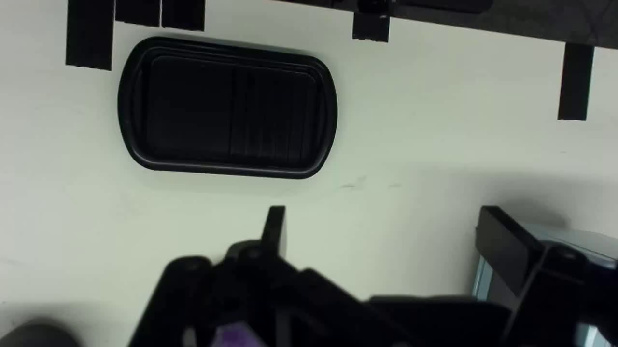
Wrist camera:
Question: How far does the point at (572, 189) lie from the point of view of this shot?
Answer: I'd estimate 0.555 m.

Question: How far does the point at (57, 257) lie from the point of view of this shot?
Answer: I'd estimate 0.442 m.

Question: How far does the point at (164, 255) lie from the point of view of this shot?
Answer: I'd estimate 0.463 m.

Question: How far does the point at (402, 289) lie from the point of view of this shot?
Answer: I'd estimate 0.529 m.

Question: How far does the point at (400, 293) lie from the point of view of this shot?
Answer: I'd estimate 0.530 m.

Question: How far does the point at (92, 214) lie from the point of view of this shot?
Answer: I'd estimate 0.441 m.

